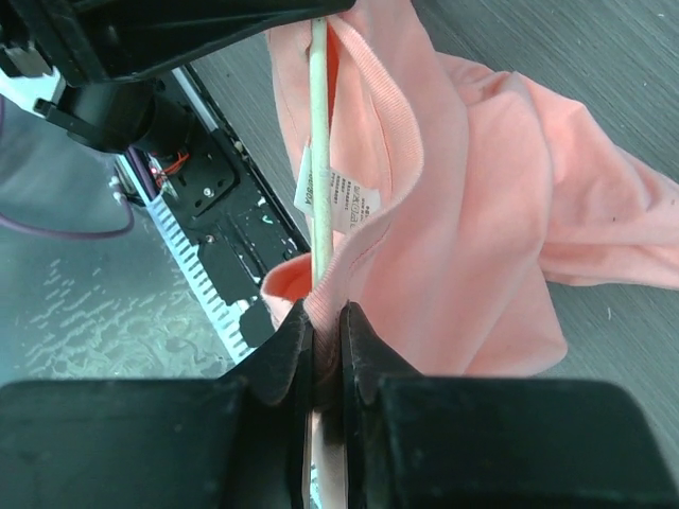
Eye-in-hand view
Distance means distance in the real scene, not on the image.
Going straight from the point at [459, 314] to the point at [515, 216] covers 0.08 metres.
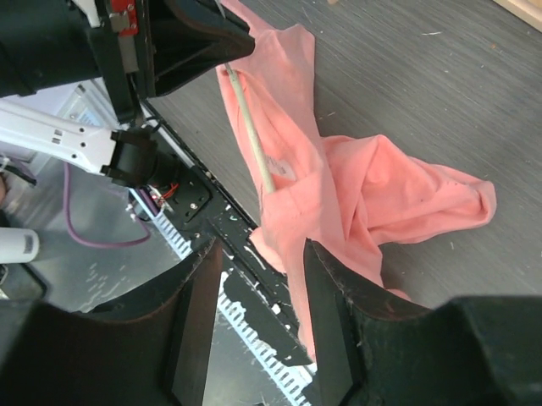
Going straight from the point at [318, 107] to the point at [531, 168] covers 0.29 metres.
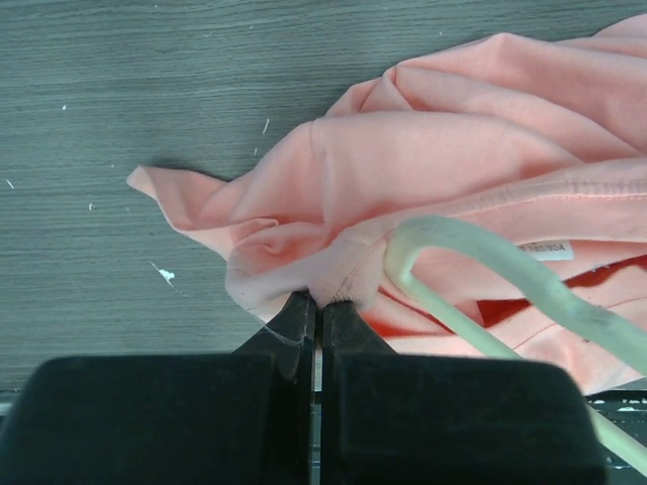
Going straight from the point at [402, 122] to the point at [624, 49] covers 0.14 metres.
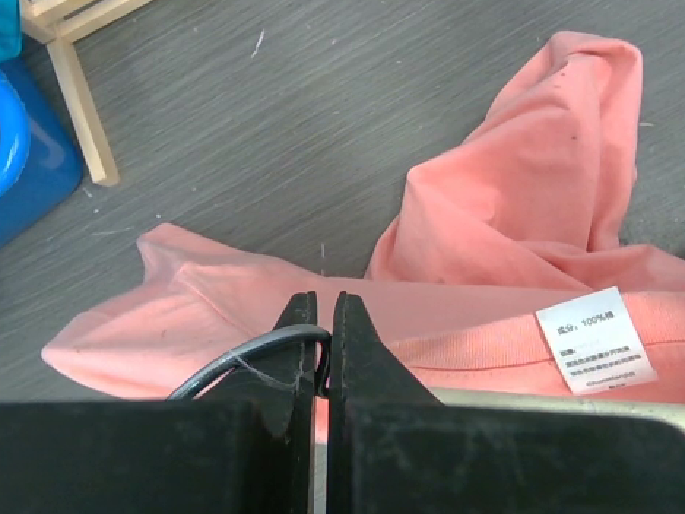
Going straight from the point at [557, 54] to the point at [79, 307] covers 0.42 metres.
